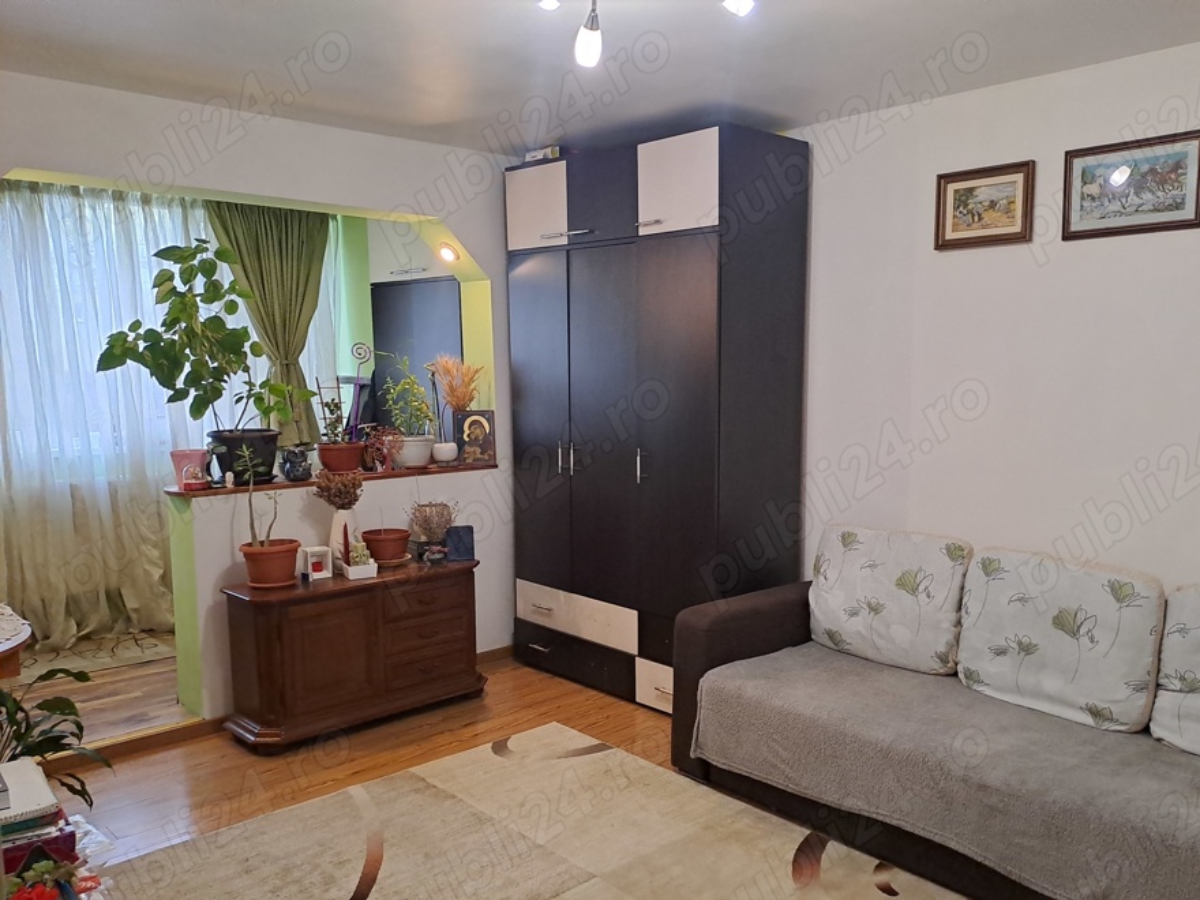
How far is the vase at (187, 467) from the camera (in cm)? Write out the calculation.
Opposite edges: (188, 449), (188, 490)
Actual size ≈ 16.8 cm
Apparent size = 490 − 449 = 41 px
Focal length ≈ 980 px
Depth = focal length × actual size / apparent size = 980 × 16.8 / 41 = 401.6 cm
